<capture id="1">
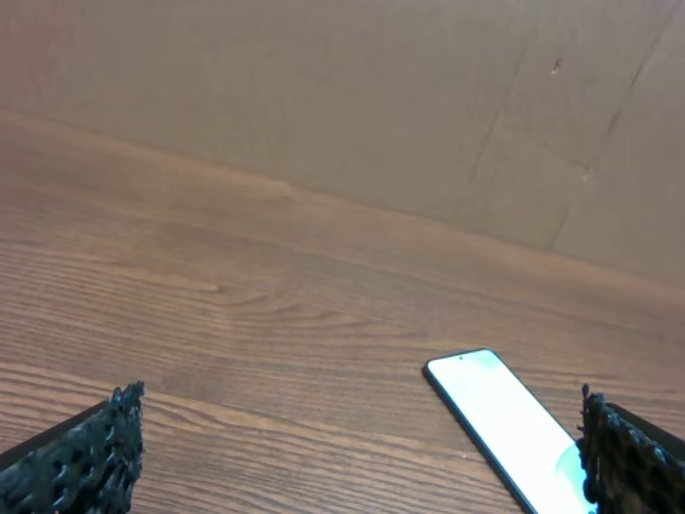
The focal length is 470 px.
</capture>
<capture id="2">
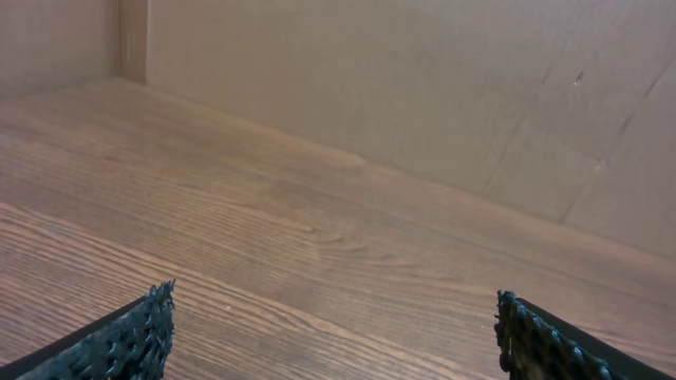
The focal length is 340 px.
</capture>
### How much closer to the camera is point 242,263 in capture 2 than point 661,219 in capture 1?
29 cm

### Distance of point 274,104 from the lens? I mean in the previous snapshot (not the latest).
Approximately 58 cm

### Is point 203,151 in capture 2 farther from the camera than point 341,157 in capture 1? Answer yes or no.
No

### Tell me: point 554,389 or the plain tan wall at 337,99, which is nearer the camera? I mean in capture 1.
Point 554,389

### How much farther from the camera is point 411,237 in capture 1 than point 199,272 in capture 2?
26 cm

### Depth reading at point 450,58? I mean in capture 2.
Approximately 54 cm

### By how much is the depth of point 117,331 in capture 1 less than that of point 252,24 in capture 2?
25 cm

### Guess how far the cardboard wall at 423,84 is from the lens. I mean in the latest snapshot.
Approximately 56 cm

